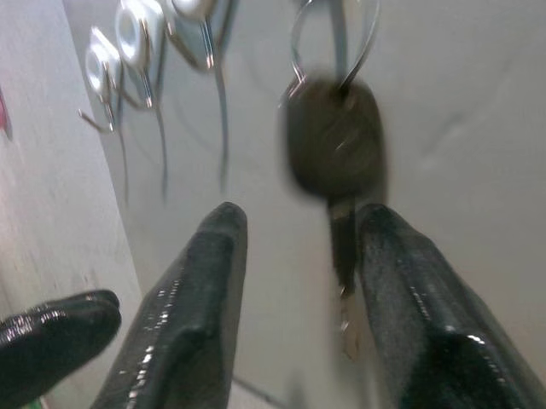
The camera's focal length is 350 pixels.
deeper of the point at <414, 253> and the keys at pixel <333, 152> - the keys at pixel <333, 152>
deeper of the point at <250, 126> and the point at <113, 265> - the point at <113, 265>
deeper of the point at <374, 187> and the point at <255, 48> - the point at <255, 48>
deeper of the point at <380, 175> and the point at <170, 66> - the point at <170, 66>
